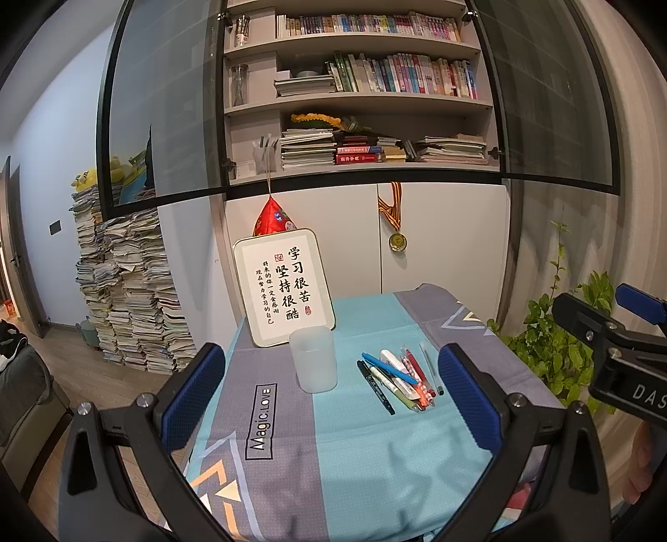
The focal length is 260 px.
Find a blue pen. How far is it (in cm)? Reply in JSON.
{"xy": [369, 358], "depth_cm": 45.7}
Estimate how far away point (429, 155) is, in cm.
86.9
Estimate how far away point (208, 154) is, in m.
0.692
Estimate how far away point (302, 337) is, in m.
0.413
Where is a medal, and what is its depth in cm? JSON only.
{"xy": [392, 211], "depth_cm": 80.9}
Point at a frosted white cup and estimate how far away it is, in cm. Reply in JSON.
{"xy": [318, 356], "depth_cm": 36.9}
